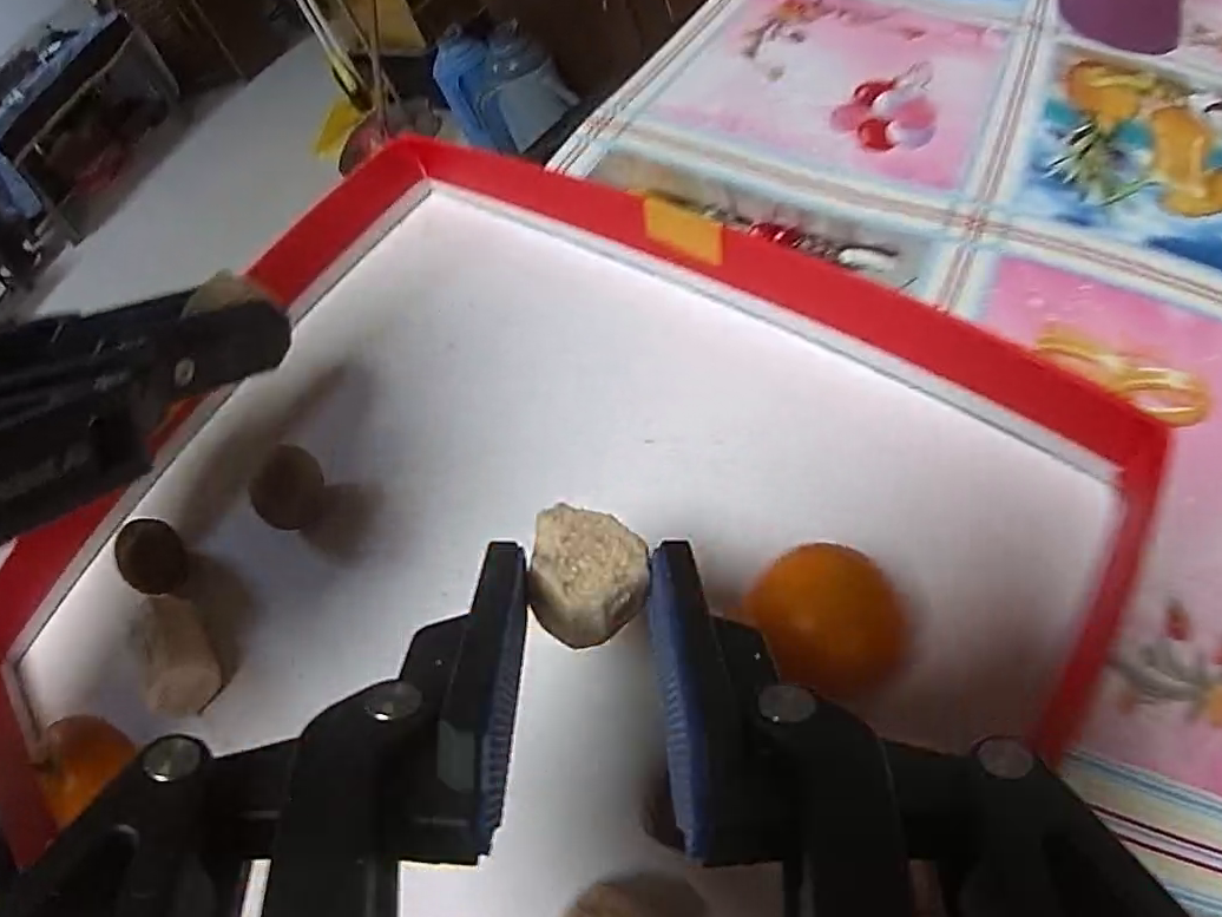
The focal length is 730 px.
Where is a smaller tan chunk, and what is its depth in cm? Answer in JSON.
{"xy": [589, 594], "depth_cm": 11.6}
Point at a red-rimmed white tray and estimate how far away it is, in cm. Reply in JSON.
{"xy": [1005, 381], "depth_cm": 14.3}
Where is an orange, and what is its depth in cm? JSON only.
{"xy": [825, 620], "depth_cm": 11.8}
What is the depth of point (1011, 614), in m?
0.129
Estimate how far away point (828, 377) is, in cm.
17.5
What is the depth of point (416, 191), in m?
0.266
